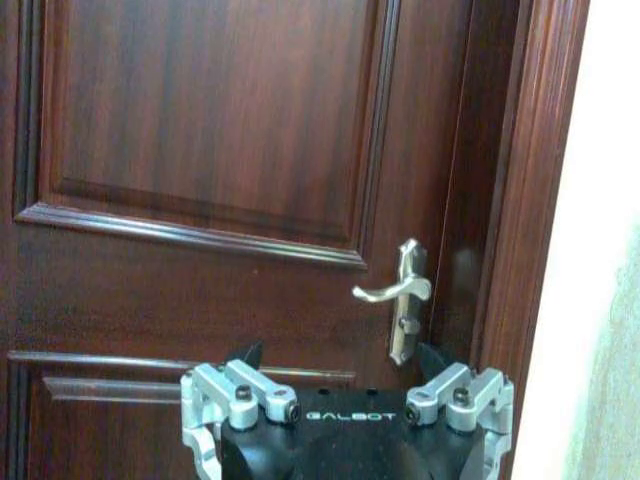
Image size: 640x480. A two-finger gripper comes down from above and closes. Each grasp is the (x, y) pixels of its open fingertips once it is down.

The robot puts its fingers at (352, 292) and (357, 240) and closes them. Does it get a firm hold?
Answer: No

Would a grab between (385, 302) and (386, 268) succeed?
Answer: Yes

